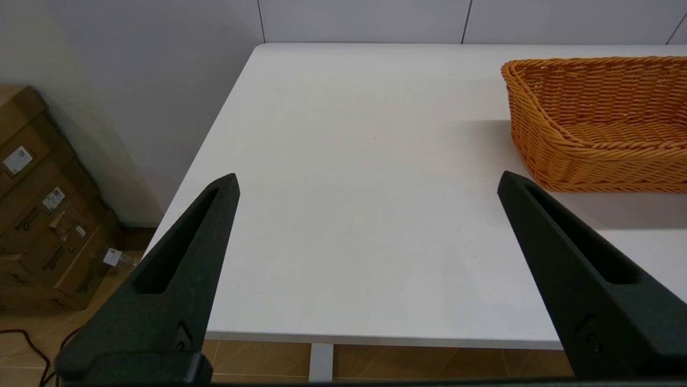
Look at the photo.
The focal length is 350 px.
Point (x=357, y=319) is how far from the camera? Roughly 11.4 inches from the viewpoint.
At what distance from the camera does the orange-tan basket at (x=600, y=123) appear? It's 18.5 inches away.
Looking at this photo, what's the depth of point (x=126, y=196)? 42.0 inches or so.
